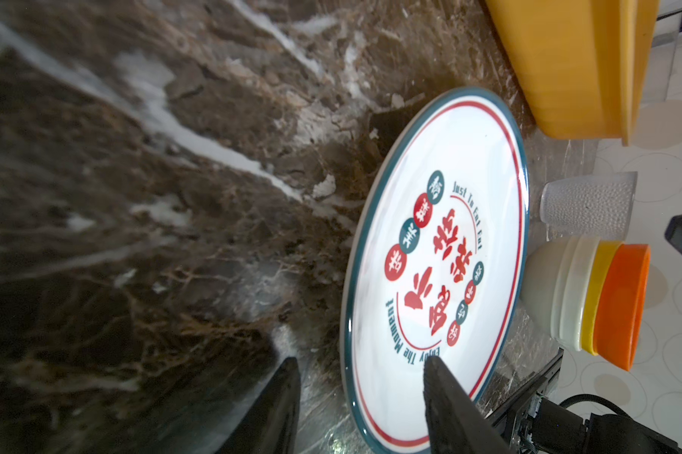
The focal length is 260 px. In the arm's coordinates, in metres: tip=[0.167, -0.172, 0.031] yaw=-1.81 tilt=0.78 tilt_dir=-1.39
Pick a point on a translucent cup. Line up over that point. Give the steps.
Translucent cup: at (587, 204)
Going straight down, the gripper lands at: (351, 369)
Offset right in the image ~ 0.324 m
Offset up in the image ~ 0.041 m
Image right, in the arm's axes = (cos(yaw), sin(yaw)) = (cos(-1.81), sin(-1.81)) = (-0.237, -0.972)
Image up, in the arm's axes = (-sin(yaw), cos(yaw)) = (0.972, -0.237)
Move = offset right * image right + offset up * image up = 0.324 * (-0.237, -0.972) + 0.041 * (0.972, -0.237) = (-0.037, -0.325) m
Target = tip + move = (0.167, -0.172) + (-0.037, -0.325) = (0.130, -0.497) m
Length of the move = sqrt((-0.037)**2 + (-0.325)**2) = 0.327 m
Already lined up (within 0.02 m)? 0.327 >= 0.02, so no
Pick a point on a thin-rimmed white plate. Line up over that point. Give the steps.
Thin-rimmed white plate: at (433, 275)
Going straight down, the gripper lands at: (351, 369)
Offset right in the image ~ 0.081 m
Offset up in the image ~ 0.010 m
Image right, in the arm's axes = (cos(yaw), sin(yaw)) = (cos(-1.81), sin(-1.81)) = (-0.237, -0.972)
Image up, in the arm's axes = (-sin(yaw), cos(yaw)) = (0.972, -0.237)
Move = offset right * image right + offset up * image up = 0.081 * (-0.237, -0.972) + 0.010 * (0.972, -0.237) = (-0.009, -0.081) m
Target = tip + move = (0.167, -0.172) + (-0.009, -0.081) = (0.158, -0.253) m
Length of the move = sqrt((-0.009)**2 + (-0.081)**2) = 0.081 m
Already lined up (within 0.02 m)? 0.081 >= 0.02, so no
